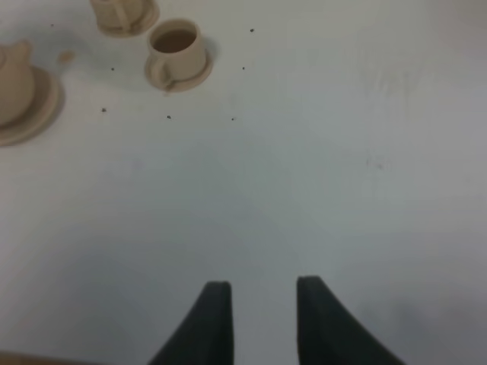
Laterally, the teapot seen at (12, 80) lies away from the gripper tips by 21.6 cm to the left.
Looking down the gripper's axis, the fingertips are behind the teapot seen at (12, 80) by 36.3 cm.
